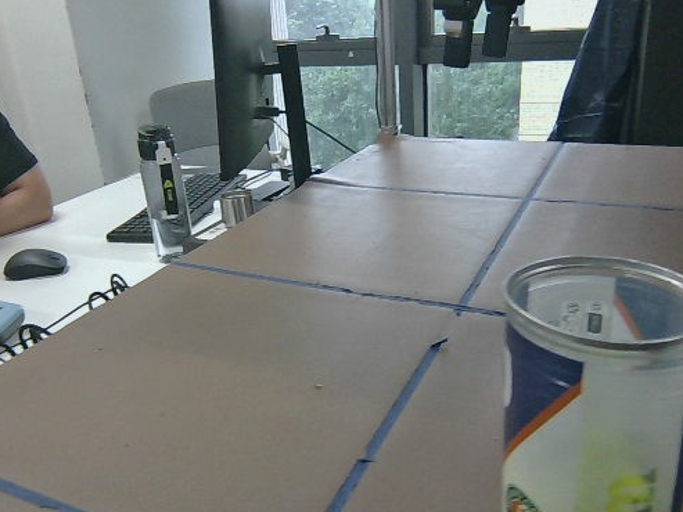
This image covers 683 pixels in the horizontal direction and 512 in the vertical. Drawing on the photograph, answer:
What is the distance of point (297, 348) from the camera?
2.127ft

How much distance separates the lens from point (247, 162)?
1233 mm

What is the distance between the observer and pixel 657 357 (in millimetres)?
224

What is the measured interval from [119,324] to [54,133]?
6.377 ft

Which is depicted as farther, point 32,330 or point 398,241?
point 398,241

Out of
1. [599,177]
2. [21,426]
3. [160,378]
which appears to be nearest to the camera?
[21,426]

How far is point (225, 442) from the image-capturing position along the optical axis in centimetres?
51.4

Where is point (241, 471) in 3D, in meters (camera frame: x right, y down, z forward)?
(-0.076, 0.164, 0.481)

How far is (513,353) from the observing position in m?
0.25

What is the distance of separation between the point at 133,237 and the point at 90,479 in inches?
32.93

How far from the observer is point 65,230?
1349mm

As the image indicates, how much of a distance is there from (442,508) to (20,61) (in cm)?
242.6

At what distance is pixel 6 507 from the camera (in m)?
0.46

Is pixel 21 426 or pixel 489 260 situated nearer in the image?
pixel 21 426

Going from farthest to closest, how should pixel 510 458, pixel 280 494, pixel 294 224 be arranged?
pixel 294 224, pixel 280 494, pixel 510 458

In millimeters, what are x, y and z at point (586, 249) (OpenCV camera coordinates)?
(317, -8, 841)

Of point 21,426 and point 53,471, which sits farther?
point 21,426

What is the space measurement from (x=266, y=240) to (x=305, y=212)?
0.13 metres

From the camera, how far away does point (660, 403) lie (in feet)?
0.75

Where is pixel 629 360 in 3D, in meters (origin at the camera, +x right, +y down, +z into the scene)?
(0.100, 0.036, 0.225)

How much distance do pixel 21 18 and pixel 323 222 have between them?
6.046ft

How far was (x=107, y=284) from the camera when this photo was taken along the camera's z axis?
3.510ft

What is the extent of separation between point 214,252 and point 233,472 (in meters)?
0.47
